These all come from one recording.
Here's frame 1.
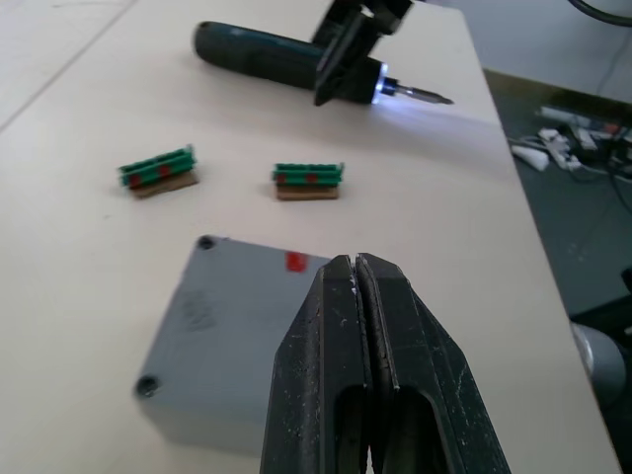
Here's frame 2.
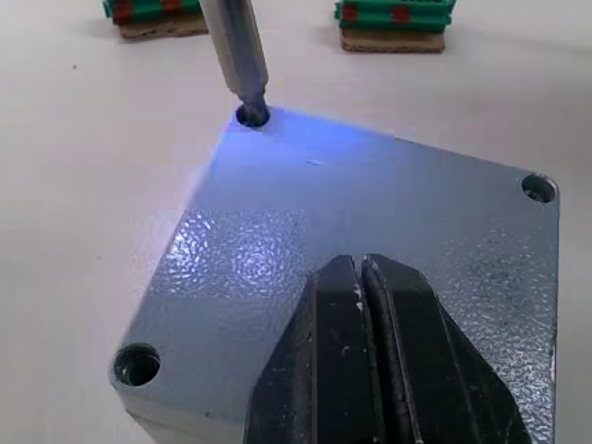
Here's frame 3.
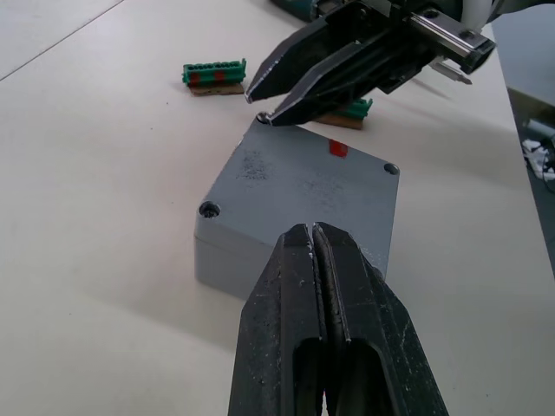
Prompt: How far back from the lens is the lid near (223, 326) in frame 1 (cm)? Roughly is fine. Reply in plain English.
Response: The distance from the camera to the lid near (223, 326) in frame 1 comes out to 13 centimeters.

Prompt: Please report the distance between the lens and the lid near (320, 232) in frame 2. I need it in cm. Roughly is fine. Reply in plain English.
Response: The picture puts the lid near (320, 232) in frame 2 at a depth of 11 centimeters.

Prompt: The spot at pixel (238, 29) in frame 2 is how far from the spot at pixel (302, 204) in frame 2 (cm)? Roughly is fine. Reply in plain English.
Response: The 3D distance between the spot at pixel (302, 204) in frame 2 and the spot at pixel (238, 29) in frame 2 comes to 4 centimeters.

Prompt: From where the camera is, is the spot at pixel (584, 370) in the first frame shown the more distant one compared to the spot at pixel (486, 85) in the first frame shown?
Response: No.

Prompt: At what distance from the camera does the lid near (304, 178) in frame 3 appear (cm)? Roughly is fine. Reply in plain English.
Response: Along the camera's viewing axis, the lid near (304, 178) in frame 3 is 14 centimeters out.

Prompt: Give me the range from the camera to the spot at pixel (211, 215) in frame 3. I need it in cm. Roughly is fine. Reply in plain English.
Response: The spot at pixel (211, 215) in frame 3 appears at a camera distance of 12 centimeters.

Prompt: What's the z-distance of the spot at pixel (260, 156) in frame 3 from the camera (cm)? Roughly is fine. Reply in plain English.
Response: The z-distance from the camera to the spot at pixel (260, 156) in frame 3 is 14 centimeters.

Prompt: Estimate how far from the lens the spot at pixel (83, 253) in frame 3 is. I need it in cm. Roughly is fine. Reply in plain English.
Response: Seen from the camera, the spot at pixel (83, 253) in frame 3 lies at a depth of 15 centimeters.

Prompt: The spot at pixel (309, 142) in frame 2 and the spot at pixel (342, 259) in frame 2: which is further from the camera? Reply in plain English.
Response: Of the spot at pixel (309, 142) in frame 2 and the spot at pixel (342, 259) in frame 2, the more distant from the viewpoint is the spot at pixel (309, 142) in frame 2.

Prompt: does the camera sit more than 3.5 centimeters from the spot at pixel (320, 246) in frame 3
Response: Yes.

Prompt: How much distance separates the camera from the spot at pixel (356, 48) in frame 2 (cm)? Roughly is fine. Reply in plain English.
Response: The depth at the spot at pixel (356, 48) in frame 2 is 21 centimeters.

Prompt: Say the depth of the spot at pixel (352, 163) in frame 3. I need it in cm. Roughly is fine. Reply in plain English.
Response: The camera sees the spot at pixel (352, 163) in frame 3 at a depth of 15 centimeters.

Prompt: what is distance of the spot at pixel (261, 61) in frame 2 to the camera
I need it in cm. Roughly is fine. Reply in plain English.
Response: The distance from the camera to the spot at pixel (261, 61) in frame 2 comes out to 12 centimeters.

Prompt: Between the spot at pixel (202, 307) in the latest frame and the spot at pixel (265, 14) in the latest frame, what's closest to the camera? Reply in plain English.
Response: Comparing the spot at pixel (202, 307) in the latest frame and the spot at pixel (265, 14) in the latest frame, the smaller distance from the camera belongs to the spot at pixel (202, 307) in the latest frame.

